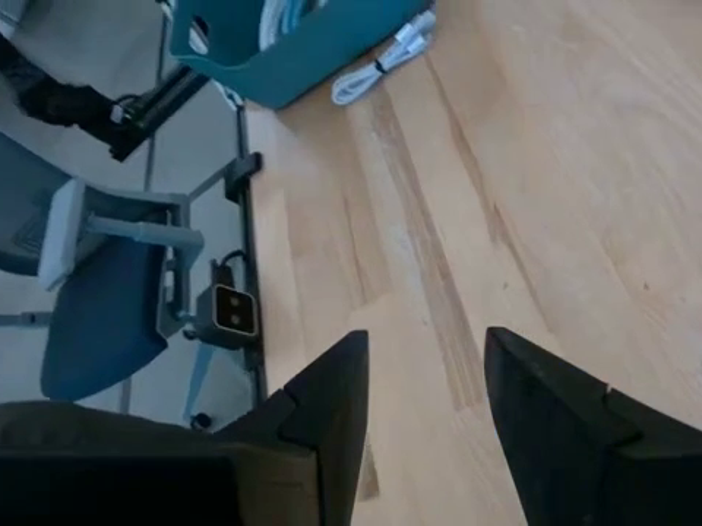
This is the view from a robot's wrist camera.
Tell me which of point column 571, row 288 and point column 340, row 275 is more distant from the lens.
point column 340, row 275

between point column 94, row 173 and point column 672, row 313 which is further from camera
point column 94, row 173

Distance of point column 271, row 240 from the lens? Measure in millimetres.
477

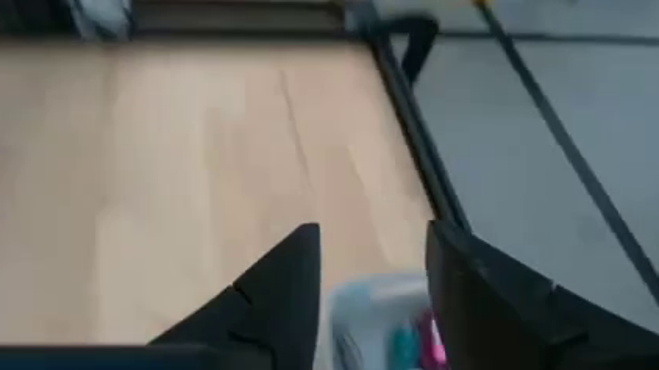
Tell me which of point column 67, row 139 and point column 363, row 81 is more distant from the lens.
point column 363, row 81

between point column 645, row 331 and point column 505, row 35 which is further from camera
point column 505, row 35

Distance of point column 566, row 284 from the lens? Measure in millimetres.
1514

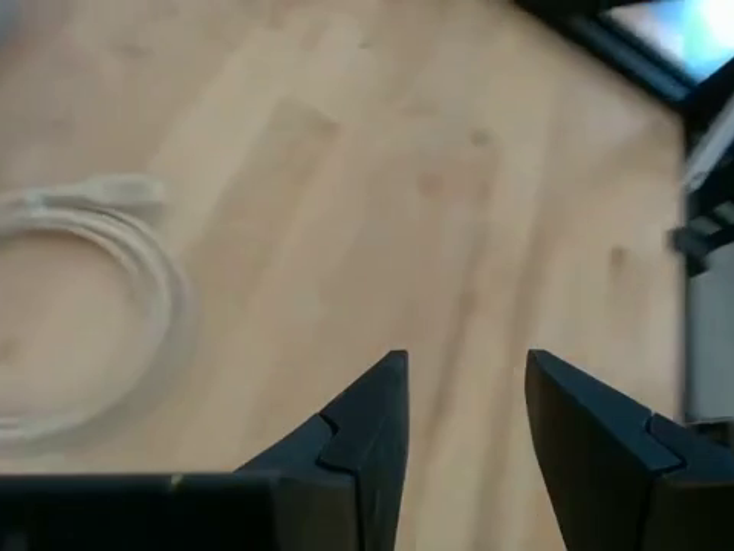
Tell me which of point column 228, row 459 and point column 312, row 222 is more distant from the lens.
point column 312, row 222

between point column 167, row 61 and point column 283, row 394 which is further from camera
point column 167, row 61

Distance of point column 19, row 211 from the lens? Measure in millimetres.
303

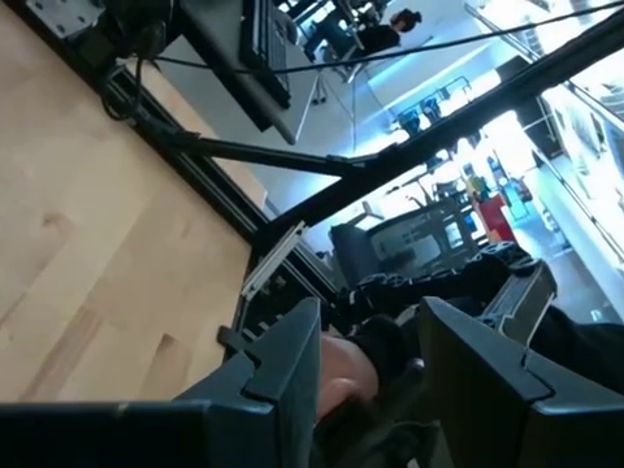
Tell me which of point column 211, row 323 and point column 499, row 182 is more distant from the lens.
point column 499, row 182

between point column 502, row 404 and point column 566, row 170 which is further from camera
point column 566, row 170

Distance of point column 450, row 342 from the lens? Measure in millimetres.
83

